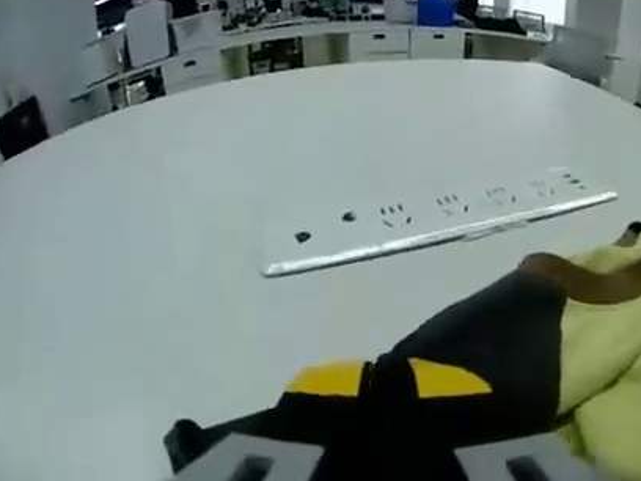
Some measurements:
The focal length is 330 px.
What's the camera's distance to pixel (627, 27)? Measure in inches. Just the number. 74.6
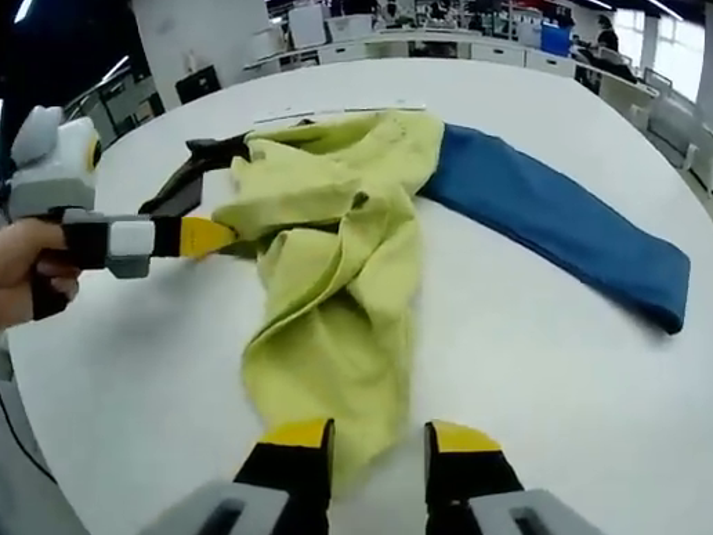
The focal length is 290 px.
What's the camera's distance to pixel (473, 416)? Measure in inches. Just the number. 4.4
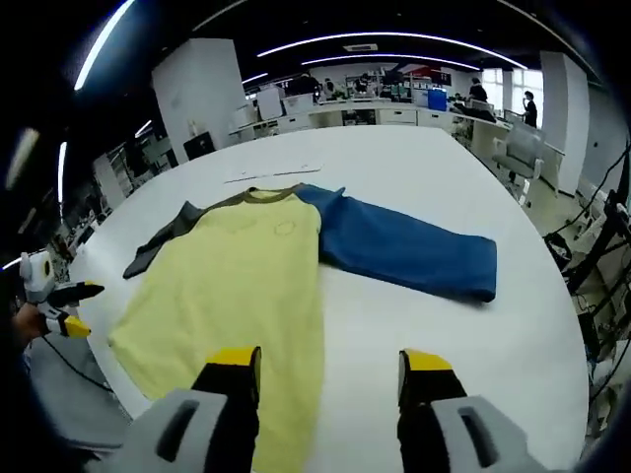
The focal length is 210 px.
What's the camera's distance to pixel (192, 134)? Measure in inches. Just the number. 78.8
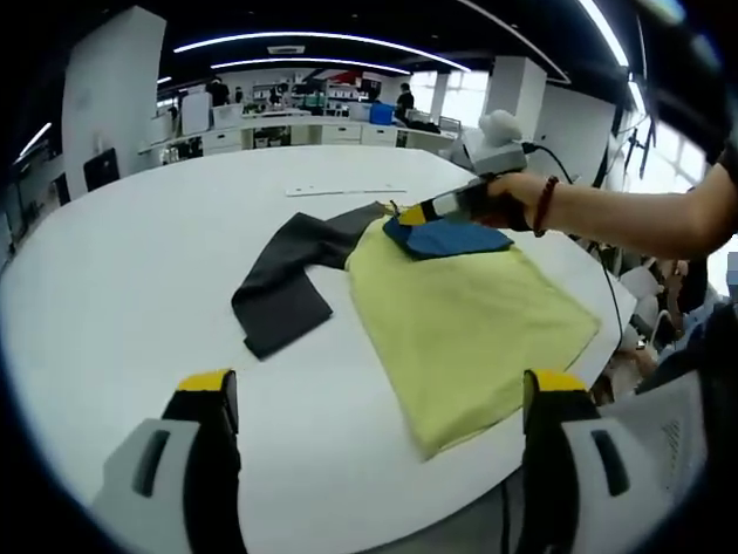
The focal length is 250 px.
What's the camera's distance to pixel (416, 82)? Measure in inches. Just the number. 204.3
